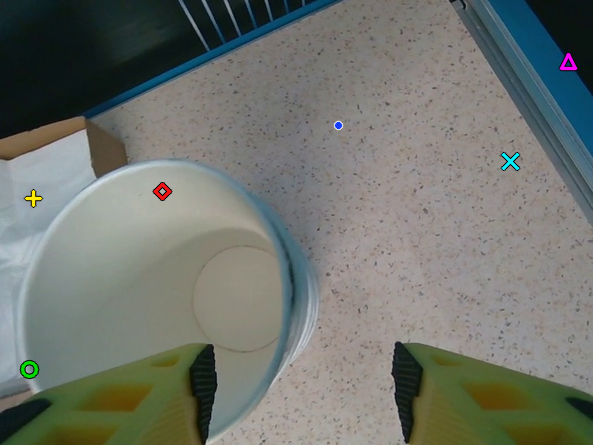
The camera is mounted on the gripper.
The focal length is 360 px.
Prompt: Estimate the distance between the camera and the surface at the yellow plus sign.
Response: About 12.3 in.

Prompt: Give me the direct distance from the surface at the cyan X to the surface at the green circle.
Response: Approximately 13.6 in.

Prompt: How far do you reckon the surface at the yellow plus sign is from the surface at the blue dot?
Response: About 10.9 in.

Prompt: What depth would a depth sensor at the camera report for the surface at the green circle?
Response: That's 4.3 in.

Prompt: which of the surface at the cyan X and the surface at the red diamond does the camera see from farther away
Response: The surface at the cyan X sits farther back.

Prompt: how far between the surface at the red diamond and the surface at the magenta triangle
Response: They're about 14.7 in apart.

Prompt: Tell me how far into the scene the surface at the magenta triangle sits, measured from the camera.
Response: It's roughly 12.7 in from the lens.

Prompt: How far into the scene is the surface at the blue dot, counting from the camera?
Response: Somewhere near 13.2 in.

